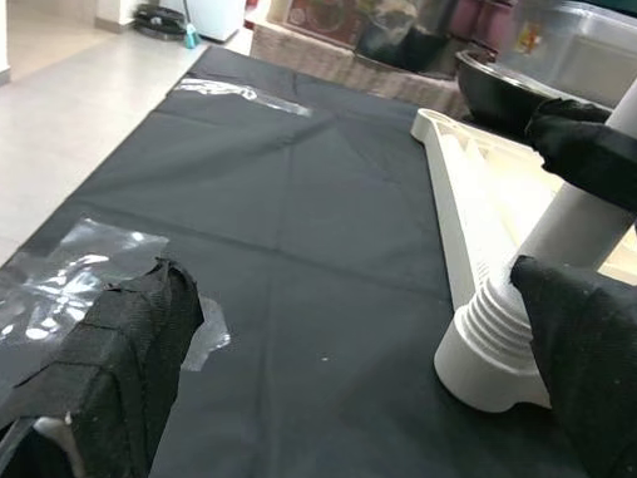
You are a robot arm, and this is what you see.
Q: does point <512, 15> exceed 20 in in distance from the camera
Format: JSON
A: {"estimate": true}
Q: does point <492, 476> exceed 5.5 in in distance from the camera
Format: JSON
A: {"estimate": true}
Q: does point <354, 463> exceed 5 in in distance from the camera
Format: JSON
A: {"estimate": true}
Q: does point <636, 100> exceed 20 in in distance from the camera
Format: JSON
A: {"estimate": false}
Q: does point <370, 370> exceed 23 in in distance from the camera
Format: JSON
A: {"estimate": false}
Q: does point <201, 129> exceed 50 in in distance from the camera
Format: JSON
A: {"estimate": false}
